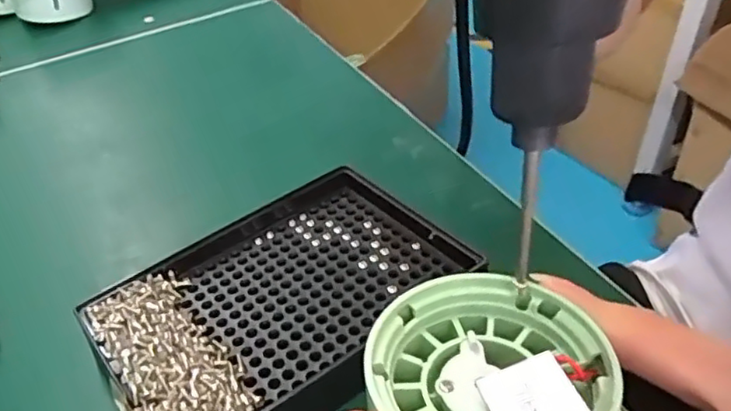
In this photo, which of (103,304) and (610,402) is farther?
(103,304)

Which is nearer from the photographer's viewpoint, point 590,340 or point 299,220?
point 590,340

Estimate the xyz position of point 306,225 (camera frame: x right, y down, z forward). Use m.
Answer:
(-0.028, 0.009, 0.279)

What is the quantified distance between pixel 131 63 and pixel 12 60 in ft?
0.322

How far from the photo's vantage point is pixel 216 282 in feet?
0.829

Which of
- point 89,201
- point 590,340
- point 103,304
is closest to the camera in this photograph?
point 590,340

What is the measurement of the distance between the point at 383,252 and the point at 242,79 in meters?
0.220

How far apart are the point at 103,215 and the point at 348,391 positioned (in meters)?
0.175

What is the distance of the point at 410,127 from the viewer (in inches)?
14.06

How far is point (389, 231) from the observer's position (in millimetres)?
274

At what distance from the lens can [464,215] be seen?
0.995ft

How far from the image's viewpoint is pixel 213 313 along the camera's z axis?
240 mm

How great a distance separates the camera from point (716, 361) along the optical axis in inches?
6.23

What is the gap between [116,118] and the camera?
39.1 centimetres

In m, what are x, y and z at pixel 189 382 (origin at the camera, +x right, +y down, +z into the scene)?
(-0.060, 0.060, 0.201)

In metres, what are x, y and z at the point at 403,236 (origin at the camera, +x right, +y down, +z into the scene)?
(0.015, 0.014, 0.270)

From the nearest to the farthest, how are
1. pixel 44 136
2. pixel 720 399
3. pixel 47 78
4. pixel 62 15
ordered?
1. pixel 720 399
2. pixel 44 136
3. pixel 47 78
4. pixel 62 15

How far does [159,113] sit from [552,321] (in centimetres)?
29.9

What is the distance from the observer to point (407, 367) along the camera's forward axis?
178mm

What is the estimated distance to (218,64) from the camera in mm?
444

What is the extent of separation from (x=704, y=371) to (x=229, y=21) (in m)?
0.430

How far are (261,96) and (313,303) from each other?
205mm

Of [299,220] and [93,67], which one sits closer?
[299,220]
